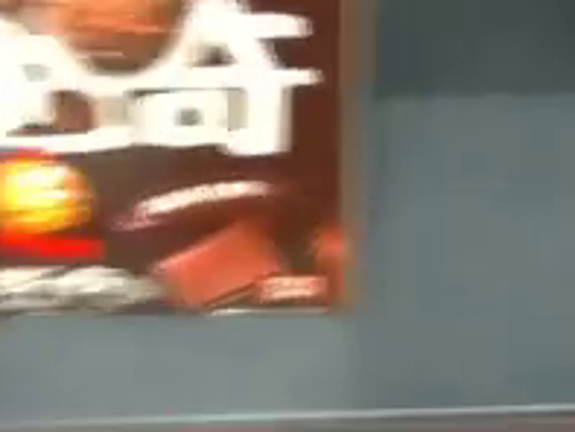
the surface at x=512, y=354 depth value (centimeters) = 21.4
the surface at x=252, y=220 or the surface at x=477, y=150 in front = surface at x=252, y=220
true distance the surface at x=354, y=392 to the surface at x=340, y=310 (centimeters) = 2.5
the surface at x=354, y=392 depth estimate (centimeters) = 20.7
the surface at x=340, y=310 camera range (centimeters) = 22.6
